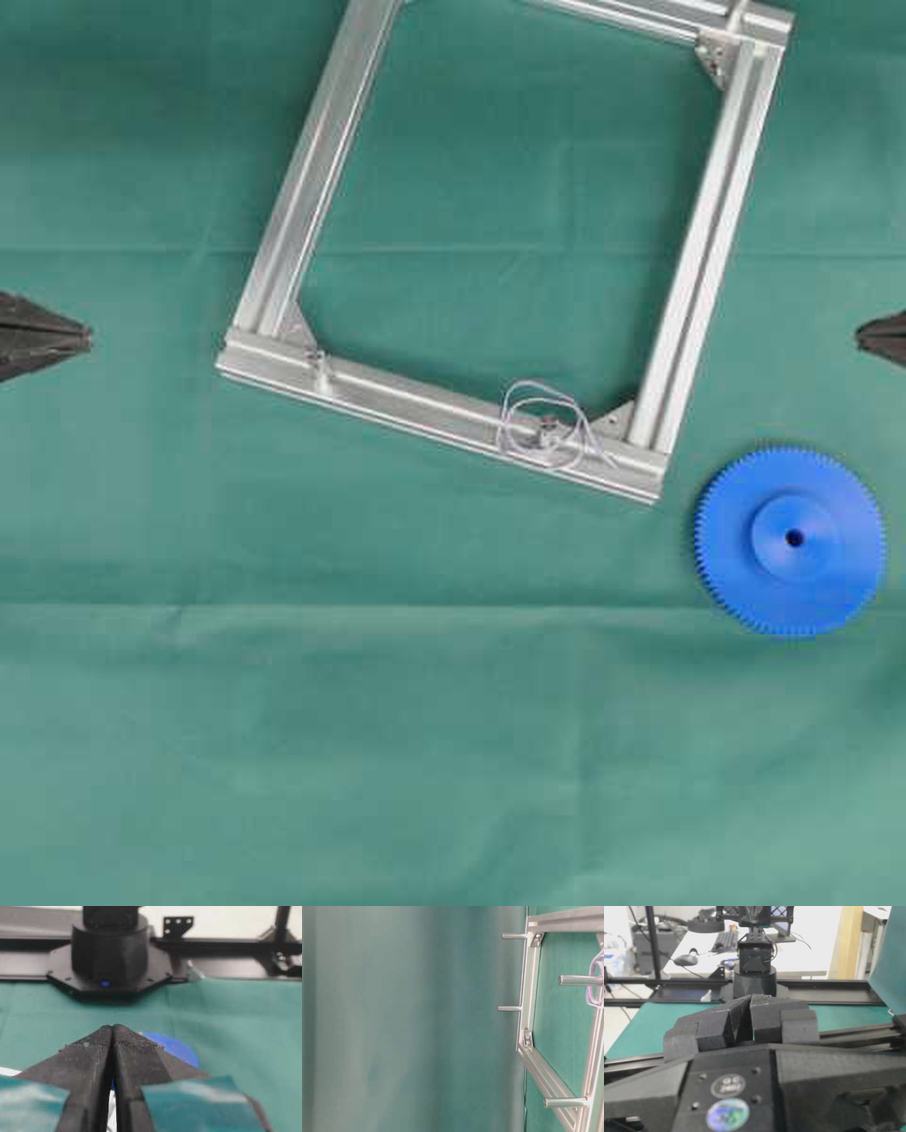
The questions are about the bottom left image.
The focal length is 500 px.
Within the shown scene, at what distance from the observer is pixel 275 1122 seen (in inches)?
19.70

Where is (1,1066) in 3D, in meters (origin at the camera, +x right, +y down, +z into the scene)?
(-0.158, 0.051, 0.524)

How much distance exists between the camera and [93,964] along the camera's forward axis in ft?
2.187

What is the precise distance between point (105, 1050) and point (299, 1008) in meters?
0.616

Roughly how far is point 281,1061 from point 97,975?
10.12 inches

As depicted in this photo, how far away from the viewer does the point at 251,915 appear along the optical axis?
10.045ft

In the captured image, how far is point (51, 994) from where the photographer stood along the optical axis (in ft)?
2.183

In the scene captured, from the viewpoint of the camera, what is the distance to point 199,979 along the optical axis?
0.719m

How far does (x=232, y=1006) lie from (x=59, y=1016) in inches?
8.87

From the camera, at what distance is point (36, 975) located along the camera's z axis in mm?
701

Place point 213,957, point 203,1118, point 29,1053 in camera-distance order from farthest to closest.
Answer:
point 213,957 → point 29,1053 → point 203,1118

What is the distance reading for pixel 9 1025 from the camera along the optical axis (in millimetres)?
598

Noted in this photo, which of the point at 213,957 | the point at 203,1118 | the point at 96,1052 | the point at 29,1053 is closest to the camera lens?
the point at 203,1118

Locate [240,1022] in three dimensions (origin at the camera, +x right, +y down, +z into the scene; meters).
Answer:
(0.111, 0.004, 0.642)

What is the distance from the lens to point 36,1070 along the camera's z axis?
0.081m

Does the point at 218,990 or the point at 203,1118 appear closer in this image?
the point at 203,1118

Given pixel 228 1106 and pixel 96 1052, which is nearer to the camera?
pixel 228 1106

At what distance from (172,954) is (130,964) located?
14.8cm

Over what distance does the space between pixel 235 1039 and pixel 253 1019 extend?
0.181ft

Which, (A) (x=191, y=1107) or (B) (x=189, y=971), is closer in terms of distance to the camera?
(A) (x=191, y=1107)

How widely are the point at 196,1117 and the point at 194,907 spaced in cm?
310.0

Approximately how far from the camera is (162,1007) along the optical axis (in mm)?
657

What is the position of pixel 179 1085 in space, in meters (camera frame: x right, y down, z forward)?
(0.004, 0.009, 0.071)
